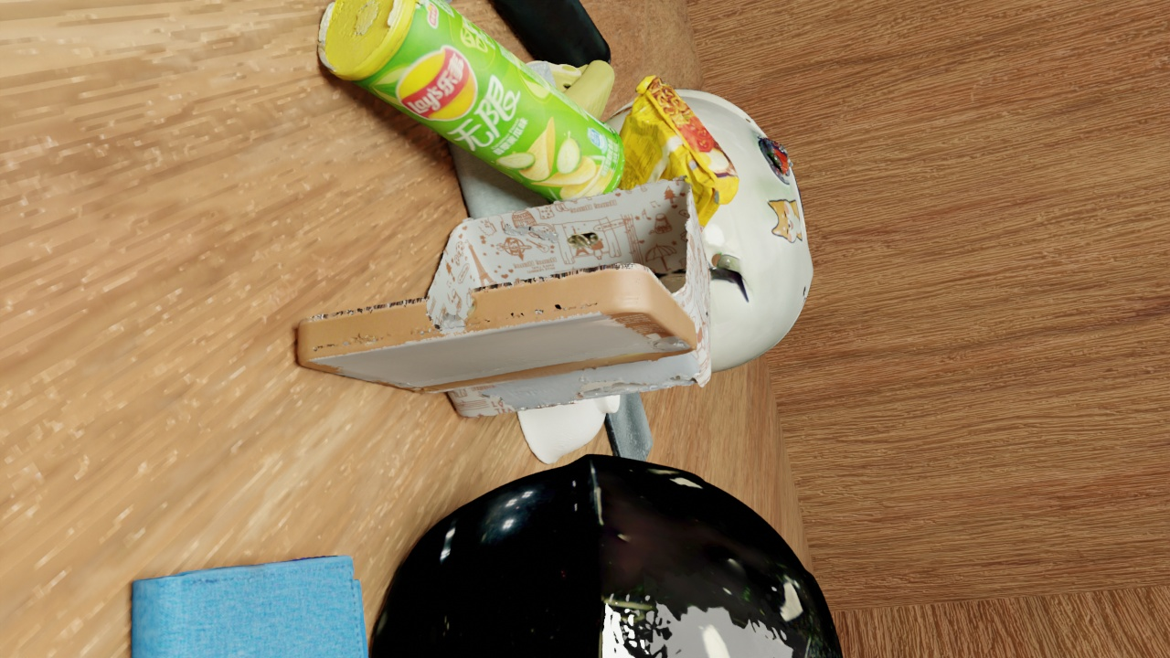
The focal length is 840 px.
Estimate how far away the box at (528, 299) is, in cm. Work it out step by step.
Edge pixels: (296, 338), (710, 278)
Actual size ≈ 24.7 cm
Size in pixels = sqrt((710 - 296)^2 + (338 - 278)^2) = 418 px
Distance from the camera = focal length * actual size / size in pixels = 840 * 24.7 / 418 = 49.6 cm
